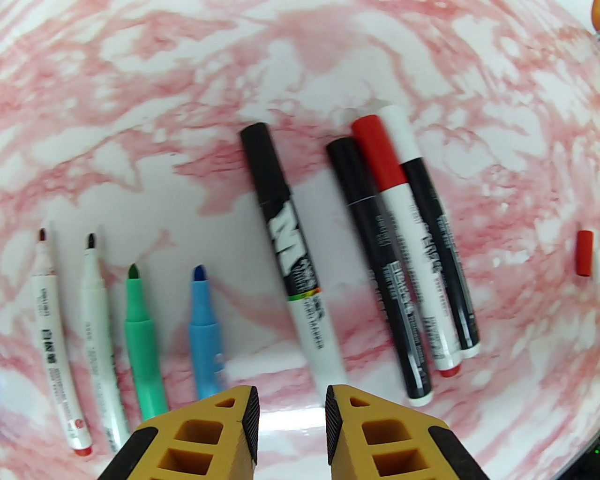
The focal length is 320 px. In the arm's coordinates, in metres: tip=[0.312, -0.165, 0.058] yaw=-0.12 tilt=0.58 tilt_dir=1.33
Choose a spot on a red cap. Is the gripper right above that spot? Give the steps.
Red cap: at (369, 132)
Going straight down, the gripper lands at: (265, 348)
Error right in the picture: about 0.049 m
Error up in the picture: about 0.104 m
Picture right, in the arm's axes = (cos(yaw), sin(yaw)) = (cos(-0.12), sin(-0.12)) = (0.993, -0.120)
Picture up, in the arm's axes = (-sin(yaw), cos(yaw)) = (0.120, 0.993)
Move = error right * picture right + error up * picture up = 0.049 * (0.993, -0.120) + 0.104 * (0.120, 0.993) = (0.061, 0.097) m
Target = tip + move = (0.312, -0.165) + (0.061, 0.097) = (0.373, -0.068) m
Length of the move = sqrt(0.061^2 + 0.097^2) = 0.115 m
Lined up (within 0.02 m)? 0.115 >= 0.02, so no
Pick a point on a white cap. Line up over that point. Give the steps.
White cap: at (392, 116)
Going straight down, the gripper lands at: (265, 348)
Error right in the picture: about 0.064 m
Error up in the picture: about 0.115 m
Picture right, in the arm's axes = (cos(yaw), sin(yaw)) = (cos(-0.12), sin(-0.12)) = (0.993, -0.120)
Picture up, in the arm's axes = (-sin(yaw), cos(yaw)) = (0.120, 0.993)
Move = error right * picture right + error up * picture up = 0.064 * (0.993, -0.120) + 0.115 * (0.120, 0.993) = (0.077, 0.107) m
Target = tip + move = (0.312, -0.165) + (0.077, 0.107) = (0.389, -0.058) m
Length of the move = sqrt(0.077^2 + 0.107^2) = 0.132 m
Already lined up (within 0.02 m)? 0.132 >= 0.02, so no
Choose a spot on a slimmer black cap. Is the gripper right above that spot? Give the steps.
Slimmer black cap: at (269, 183)
Going straight down, the gripper lands at: (265, 348)
Error right in the picture: about 0.001 m
Error up in the picture: about 0.075 m
Picture right, in the arm's axes = (cos(yaw), sin(yaw)) = (cos(-0.12), sin(-0.12)) = (0.993, -0.120)
Picture up, in the arm's axes = (-sin(yaw), cos(yaw)) = (0.120, 0.993)
Move = error right * picture right + error up * picture up = 0.001 * (0.993, -0.120) + 0.075 * (0.120, 0.993) = (0.010, 0.074) m
Target = tip + move = (0.312, -0.165) + (0.010, 0.074) = (0.322, -0.091) m
Length of the move = sqrt(0.010^2 + 0.074^2) = 0.075 m
Lined up (within 0.02 m)? 0.075 >= 0.02, so no
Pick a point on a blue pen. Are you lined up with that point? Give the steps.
Blue pen: at (205, 330)
Going straight down, the gripper lands at: (265, 348)
Error right in the picture: about -0.027 m
Error up in the picture: about 0.011 m
Picture right, in the arm's axes = (cos(yaw), sin(yaw)) = (cos(-0.12), sin(-0.12)) = (0.993, -0.120)
Picture up, in the arm's axes = (-sin(yaw), cos(yaw)) = (0.120, 0.993)
Move = error right * picture right + error up * picture up = -0.027 * (0.993, -0.120) + 0.011 * (0.120, 0.993) = (-0.025, 0.014) m
Target = tip + move = (0.312, -0.165) + (-0.025, 0.014) = (0.287, -0.151) m
Length of the move = sqrt((-0.025)^2 + 0.014^2) = 0.029 m
Lined up (within 0.02 m)? 0.029 >= 0.02, so no
